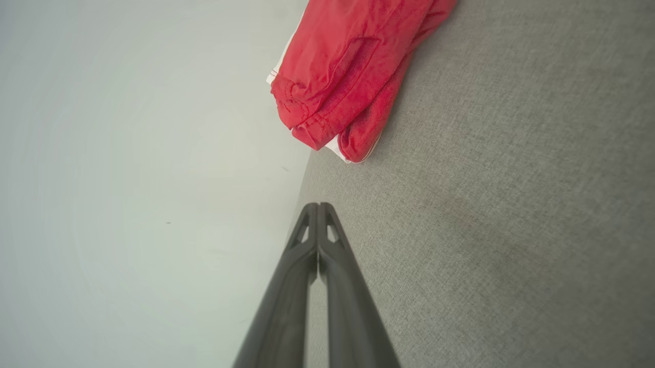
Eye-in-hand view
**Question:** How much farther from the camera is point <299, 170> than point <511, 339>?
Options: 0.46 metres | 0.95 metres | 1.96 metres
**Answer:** 0.46 metres

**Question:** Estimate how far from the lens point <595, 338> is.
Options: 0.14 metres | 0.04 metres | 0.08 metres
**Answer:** 0.08 metres

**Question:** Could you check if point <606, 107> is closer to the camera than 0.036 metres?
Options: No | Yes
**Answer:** No

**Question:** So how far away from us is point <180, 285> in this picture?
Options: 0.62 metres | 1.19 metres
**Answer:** 0.62 metres

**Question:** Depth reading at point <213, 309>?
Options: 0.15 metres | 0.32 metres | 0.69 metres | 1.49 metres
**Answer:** 0.69 metres

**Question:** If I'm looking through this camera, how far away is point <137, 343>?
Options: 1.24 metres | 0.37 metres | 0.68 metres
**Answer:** 0.68 metres

